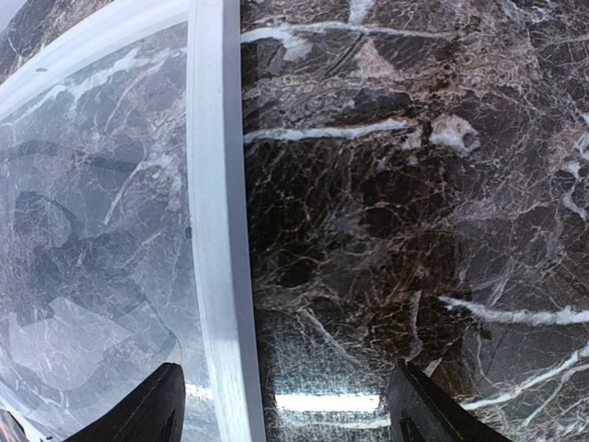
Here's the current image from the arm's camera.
In the direction the gripper is pointing, how far off is the pane at 98,308, in centimeters? Leave out the unit.
5.4

Exercise: find the lateral displacement from the fingertips to the pane at 98,308. Measure in centimeters. Leave out the unit. Use signs: + is right.
-10.7

